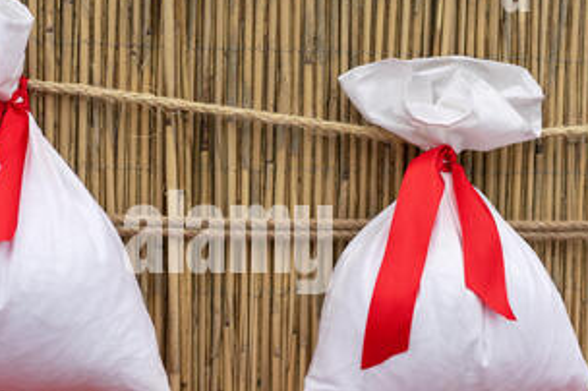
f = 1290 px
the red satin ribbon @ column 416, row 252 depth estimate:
89.6 centimeters
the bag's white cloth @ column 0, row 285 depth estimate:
87.0 centimeters
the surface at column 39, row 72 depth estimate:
94.1 centimeters
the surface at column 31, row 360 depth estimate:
88.0 centimeters
